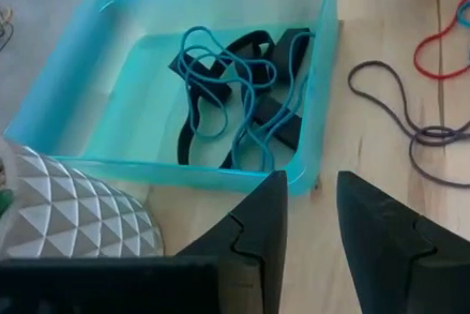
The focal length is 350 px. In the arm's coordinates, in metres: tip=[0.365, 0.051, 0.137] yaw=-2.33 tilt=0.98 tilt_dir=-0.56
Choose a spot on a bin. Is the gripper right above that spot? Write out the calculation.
Bin: pixel (96, 69)
Going straight down, the gripper lands at: (360, 272)
Error right in the picture ≈ -0.245 m
Error up in the picture ≈ 0.210 m
Picture right, in the arm's axes = (cos(yaw), sin(yaw)) = (cos(-2.33), sin(-2.33)) = (-0.688, -0.725)
Picture up, in the arm's axes = (-sin(yaw), cos(yaw)) = (0.725, -0.688)
Move = error right × picture right + error up × picture up = -0.245 × (-0.688, -0.725) + 0.210 × (0.725, -0.688) = (0.321, 0.033) m
Goal = tip + move = (0.365, 0.051) + (0.321, 0.033) = (0.686, 0.084) m
Distance to move = √(0.321² + 0.033²) = 0.323 m
Lined up (within 0.02 m)? 0.323 ≥ 0.02, so no
